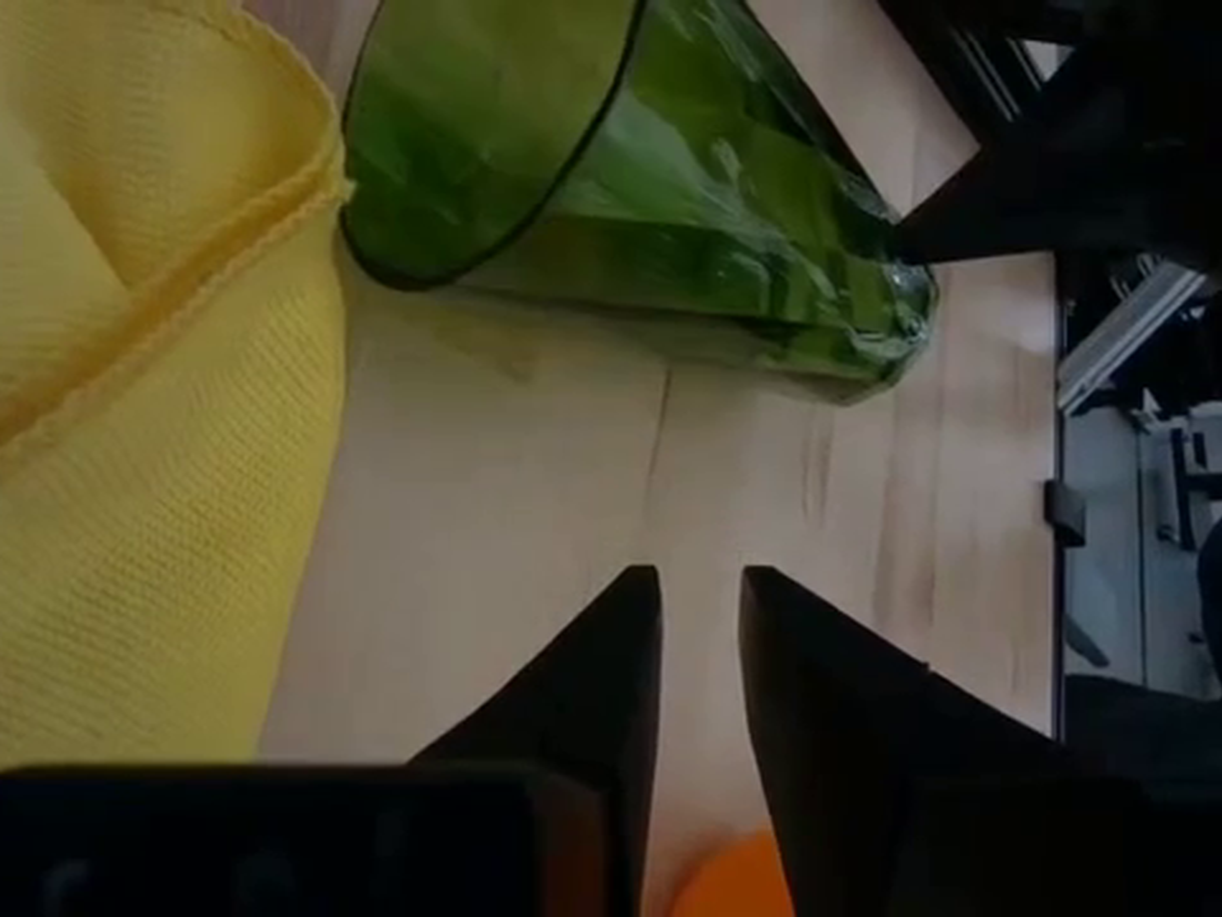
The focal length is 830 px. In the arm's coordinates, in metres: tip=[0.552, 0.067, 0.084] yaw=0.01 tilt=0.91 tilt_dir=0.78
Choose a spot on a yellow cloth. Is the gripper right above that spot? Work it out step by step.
Yellow cloth: at (82, 187)
Spot straight below the gripper: (399, 632)
Offset right in the image ~ -0.071 m
Offset up in the image ~ 0.055 m
Image right, in the arm's axes = (cos(yaw), sin(yaw)) = (cos(0.01), sin(0.01)) = (1.000, 0.010)
Image up, in the arm's axes = (-sin(yaw), cos(yaw)) = (-0.010, 1.000)
Move = offset right * image right + offset up * image up = -0.071 * (1.000, 0.010) + 0.055 * (-0.010, 1.000) = (-0.072, 0.054) m
Target = tip + move = (0.552, 0.067) + (-0.072, 0.054) = (0.480, 0.121) m
Distance to move = sqrt((-0.072)**2 + 0.054**2) = 0.090 m
Lined up (within 0.02 m)? 0.090 >= 0.02, so no
